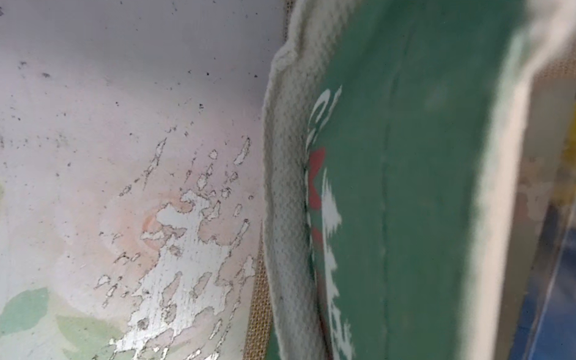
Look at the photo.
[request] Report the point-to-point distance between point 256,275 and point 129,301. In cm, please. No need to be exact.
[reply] 7 cm.
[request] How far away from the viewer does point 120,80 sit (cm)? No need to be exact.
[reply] 24 cm.
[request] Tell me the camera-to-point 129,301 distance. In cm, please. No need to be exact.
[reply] 24 cm.
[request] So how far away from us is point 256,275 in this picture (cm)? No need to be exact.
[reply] 26 cm.
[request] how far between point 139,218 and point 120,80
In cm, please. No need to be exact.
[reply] 7 cm.
